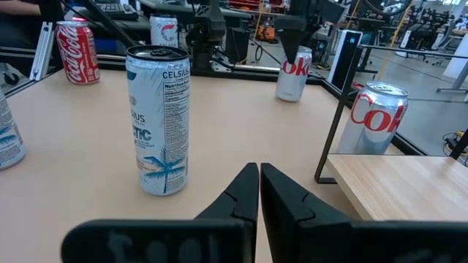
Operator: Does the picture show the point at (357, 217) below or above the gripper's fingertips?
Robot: below
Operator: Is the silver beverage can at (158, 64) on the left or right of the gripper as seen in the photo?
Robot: left
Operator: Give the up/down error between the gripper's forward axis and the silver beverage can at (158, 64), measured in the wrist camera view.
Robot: up: 3.9cm
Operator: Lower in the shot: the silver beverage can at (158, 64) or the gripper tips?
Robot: the gripper tips
